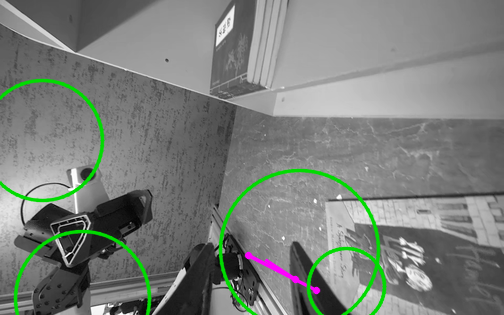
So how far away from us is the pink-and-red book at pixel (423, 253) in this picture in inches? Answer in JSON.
{"value_in": 7.3}
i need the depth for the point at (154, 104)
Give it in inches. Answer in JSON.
{"value_in": 25.2}
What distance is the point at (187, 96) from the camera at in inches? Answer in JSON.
{"value_in": 26.9}
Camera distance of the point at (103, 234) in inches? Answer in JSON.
{"value_in": 11.8}
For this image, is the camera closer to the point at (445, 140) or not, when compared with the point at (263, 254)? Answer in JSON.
{"value": true}
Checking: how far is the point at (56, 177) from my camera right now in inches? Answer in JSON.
{"value_in": 21.7}
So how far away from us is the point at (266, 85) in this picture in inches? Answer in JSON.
{"value_in": 9.1}
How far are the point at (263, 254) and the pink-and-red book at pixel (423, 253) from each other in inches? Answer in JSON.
{"value_in": 12.4}
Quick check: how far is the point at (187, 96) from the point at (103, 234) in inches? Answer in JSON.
{"value_in": 20.0}
